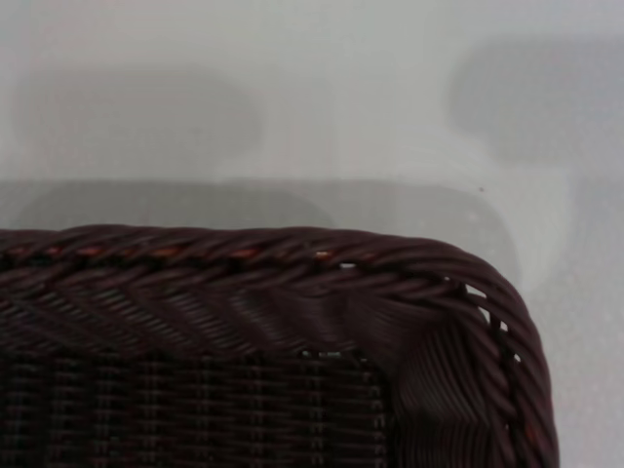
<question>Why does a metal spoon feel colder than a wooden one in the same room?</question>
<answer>Metal conducts heat away from your hand faster than wood does.</answer>
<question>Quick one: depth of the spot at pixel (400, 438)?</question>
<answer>Estimated at 259 mm.</answer>
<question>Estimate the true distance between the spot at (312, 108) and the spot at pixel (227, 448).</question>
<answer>170 mm</answer>
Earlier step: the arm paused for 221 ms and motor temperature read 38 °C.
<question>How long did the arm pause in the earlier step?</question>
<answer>221 ms</answer>
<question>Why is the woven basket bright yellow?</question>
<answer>It isn't yellow; it's dark brown.</answer>
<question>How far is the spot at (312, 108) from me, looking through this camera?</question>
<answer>Roughly 308 mm from the viewpoint.</answer>
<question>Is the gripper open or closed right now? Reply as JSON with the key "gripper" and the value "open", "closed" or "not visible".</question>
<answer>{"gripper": "not visible"}</answer>
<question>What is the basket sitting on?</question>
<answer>A plain pale grey surface</answer>
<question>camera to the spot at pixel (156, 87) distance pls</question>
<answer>About 326 mm from the camera.</answer>
